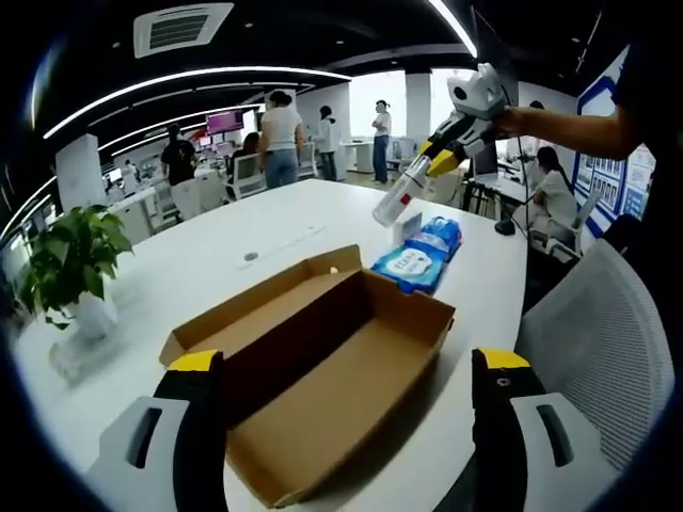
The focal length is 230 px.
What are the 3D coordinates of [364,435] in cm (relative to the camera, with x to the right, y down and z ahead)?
(1.2, 14.5, 13.7)

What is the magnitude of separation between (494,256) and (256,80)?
20.195 feet

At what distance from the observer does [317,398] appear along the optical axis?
0.242 meters

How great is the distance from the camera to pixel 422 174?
11.49 inches

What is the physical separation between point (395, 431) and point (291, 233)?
578 millimetres

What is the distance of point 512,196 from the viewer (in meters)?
0.675

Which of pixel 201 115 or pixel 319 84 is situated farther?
pixel 319 84

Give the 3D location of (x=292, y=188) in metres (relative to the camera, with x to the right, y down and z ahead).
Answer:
(-0.297, -0.345, 1.129)

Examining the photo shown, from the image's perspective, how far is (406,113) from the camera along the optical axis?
14.132 ft

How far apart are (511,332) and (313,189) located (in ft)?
3.344

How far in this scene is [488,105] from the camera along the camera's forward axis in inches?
8.31

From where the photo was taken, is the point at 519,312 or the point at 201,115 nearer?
the point at 519,312

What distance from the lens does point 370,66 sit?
4.039 metres

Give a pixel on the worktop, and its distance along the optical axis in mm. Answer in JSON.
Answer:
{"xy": [213, 251], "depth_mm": 581}

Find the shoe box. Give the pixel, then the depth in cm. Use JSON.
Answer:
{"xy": [320, 368], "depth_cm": 28.2}

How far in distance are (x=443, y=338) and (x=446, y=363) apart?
0.070 meters

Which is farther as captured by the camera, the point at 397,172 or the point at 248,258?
the point at 397,172

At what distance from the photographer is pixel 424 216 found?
749 mm

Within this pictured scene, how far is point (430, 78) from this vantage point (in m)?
3.613
